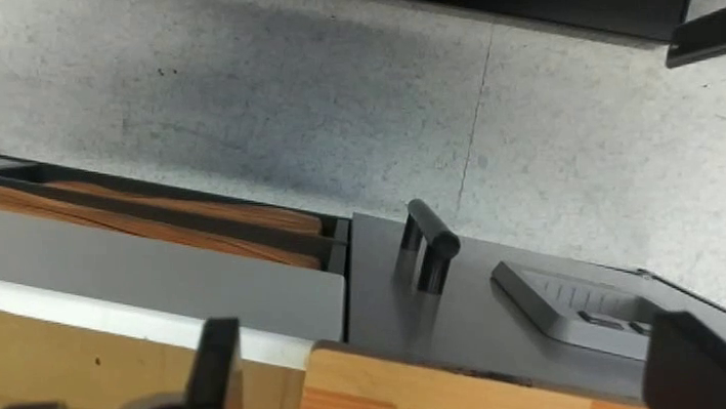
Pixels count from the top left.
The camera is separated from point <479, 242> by 78.2 centimetres.
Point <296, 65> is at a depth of 85.5 centimetres.
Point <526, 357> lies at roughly 32.4 centimetres from the camera.
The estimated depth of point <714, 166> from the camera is 85.3 centimetres.
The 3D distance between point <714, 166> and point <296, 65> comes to 47.3 centimetres.
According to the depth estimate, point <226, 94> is 86.1 centimetres from the camera.
